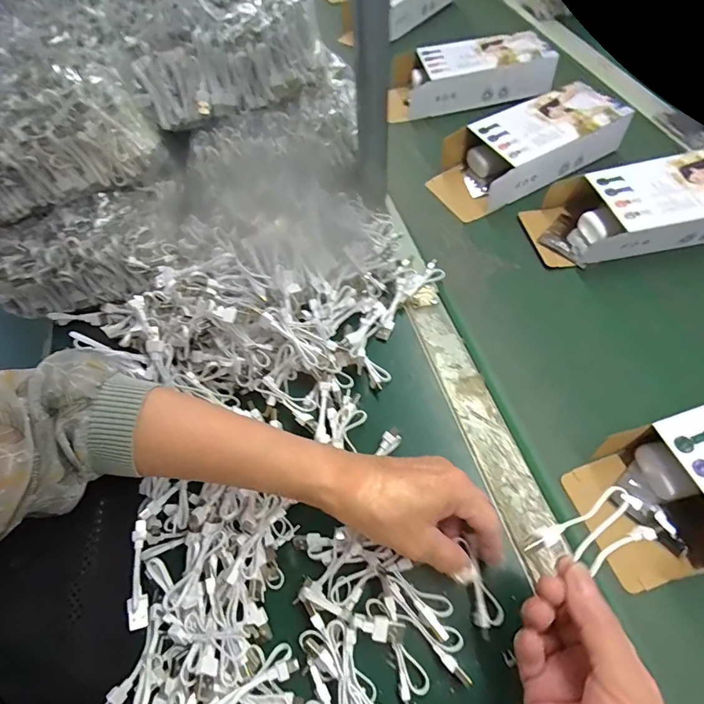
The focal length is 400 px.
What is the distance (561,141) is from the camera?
488 mm

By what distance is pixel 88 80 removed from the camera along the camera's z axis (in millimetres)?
371

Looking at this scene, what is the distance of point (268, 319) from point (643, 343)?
14.98 inches

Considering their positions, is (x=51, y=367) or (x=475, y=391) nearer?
(x=51, y=367)

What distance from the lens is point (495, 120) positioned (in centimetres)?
51.4

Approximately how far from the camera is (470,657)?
0.285m

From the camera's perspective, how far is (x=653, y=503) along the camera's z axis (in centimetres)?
32.9

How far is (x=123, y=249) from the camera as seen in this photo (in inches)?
16.37

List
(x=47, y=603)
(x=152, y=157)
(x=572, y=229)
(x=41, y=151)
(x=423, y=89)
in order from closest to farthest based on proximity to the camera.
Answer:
(x=47, y=603), (x=41, y=151), (x=152, y=157), (x=572, y=229), (x=423, y=89)

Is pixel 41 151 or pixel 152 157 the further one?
pixel 152 157

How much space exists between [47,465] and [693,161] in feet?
2.189

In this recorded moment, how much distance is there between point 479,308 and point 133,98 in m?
0.413

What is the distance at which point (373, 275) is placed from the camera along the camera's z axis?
1.451ft

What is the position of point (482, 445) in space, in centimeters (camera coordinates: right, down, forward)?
(11.9, 8.6, 36.4)

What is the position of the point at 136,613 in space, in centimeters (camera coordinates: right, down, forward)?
(-16.5, 20.0, 30.6)

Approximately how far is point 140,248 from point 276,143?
205 mm

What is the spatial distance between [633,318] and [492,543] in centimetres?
30.2

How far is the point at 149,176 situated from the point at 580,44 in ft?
2.822

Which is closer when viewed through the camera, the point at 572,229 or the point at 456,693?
the point at 456,693

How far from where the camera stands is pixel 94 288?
437mm

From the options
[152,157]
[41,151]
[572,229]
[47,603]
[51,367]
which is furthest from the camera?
[572,229]

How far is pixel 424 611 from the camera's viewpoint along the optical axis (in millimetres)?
284

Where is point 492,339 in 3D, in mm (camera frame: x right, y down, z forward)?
(147, -13, 417)
